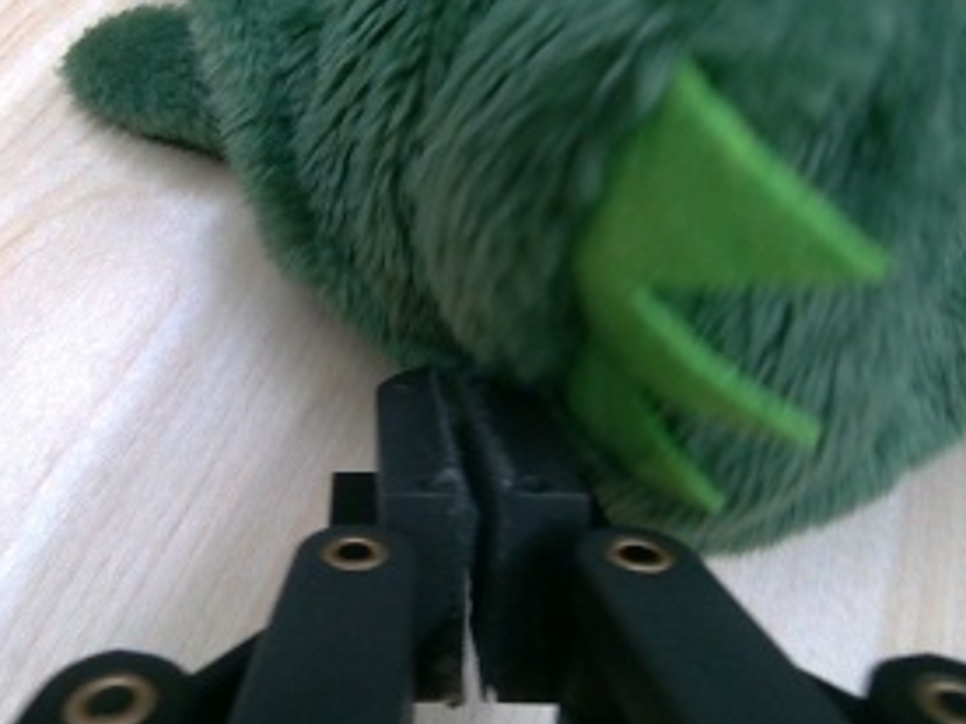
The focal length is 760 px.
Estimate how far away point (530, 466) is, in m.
0.077
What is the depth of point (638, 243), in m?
0.079
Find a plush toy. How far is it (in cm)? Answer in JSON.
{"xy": [708, 285], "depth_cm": 7.9}
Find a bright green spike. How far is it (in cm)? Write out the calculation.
Position in the image: (610, 407)
Edges: (574, 368), (707, 512)
Span in the image = sqrt((707 - 574)^2 + (512 - 368)^2) = 196 px
Physical span ≈ 2.2 cm
Depth = focal length * physical span / span in the image = 760 * 2.2 / 196 = 8.5 cm
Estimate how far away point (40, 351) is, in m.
0.119
